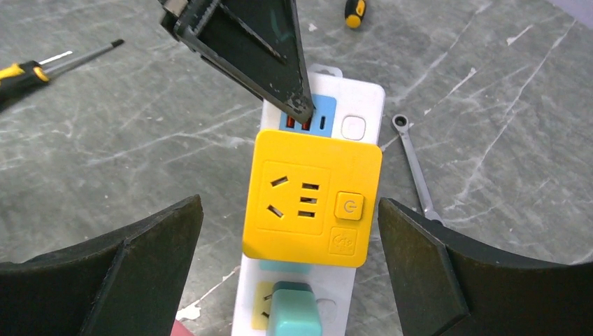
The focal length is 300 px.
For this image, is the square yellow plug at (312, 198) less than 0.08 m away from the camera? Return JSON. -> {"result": false}
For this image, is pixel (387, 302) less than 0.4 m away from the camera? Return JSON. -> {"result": true}
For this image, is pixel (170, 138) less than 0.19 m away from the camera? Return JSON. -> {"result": false}
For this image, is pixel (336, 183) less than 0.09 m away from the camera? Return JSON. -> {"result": false}
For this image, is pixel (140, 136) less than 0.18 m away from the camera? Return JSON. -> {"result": false}
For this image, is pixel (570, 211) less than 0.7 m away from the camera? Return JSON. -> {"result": true}
